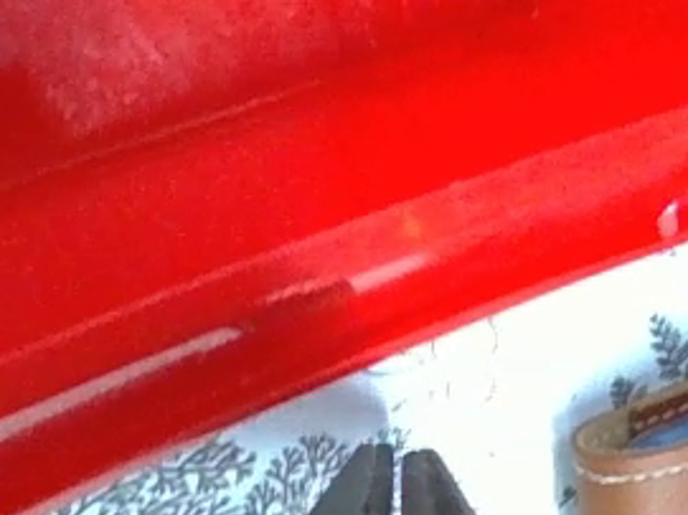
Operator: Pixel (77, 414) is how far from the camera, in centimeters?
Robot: around 9.5 cm
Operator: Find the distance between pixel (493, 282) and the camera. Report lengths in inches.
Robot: around 4.6 in
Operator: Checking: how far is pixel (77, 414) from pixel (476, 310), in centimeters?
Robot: around 4.3 cm
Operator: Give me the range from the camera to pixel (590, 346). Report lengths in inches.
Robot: around 6.6 in
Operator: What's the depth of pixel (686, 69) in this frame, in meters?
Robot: around 0.122 m
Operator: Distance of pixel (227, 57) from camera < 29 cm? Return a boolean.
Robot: true
